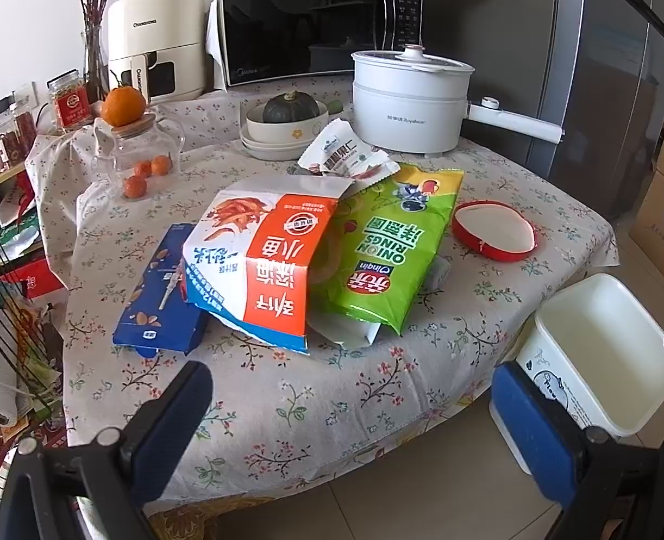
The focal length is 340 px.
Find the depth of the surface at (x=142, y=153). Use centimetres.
52.7 centimetres
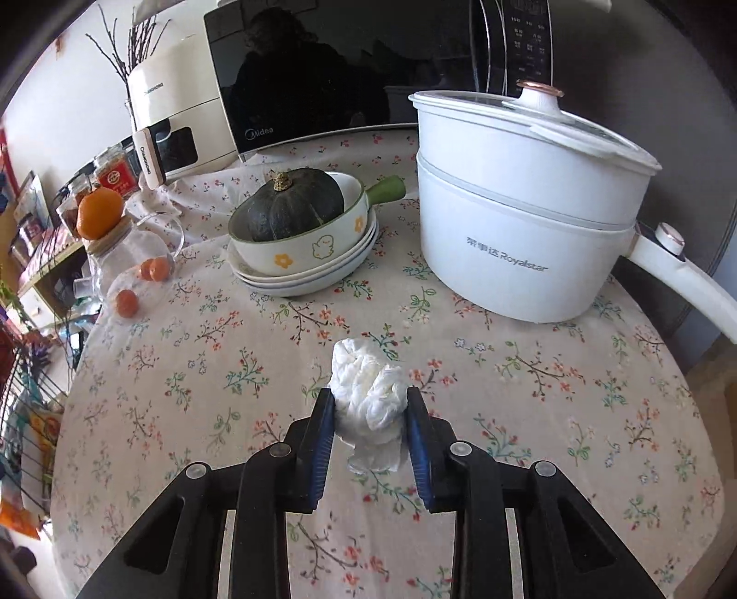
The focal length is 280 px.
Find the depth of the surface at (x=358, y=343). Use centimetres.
12.2 centimetres
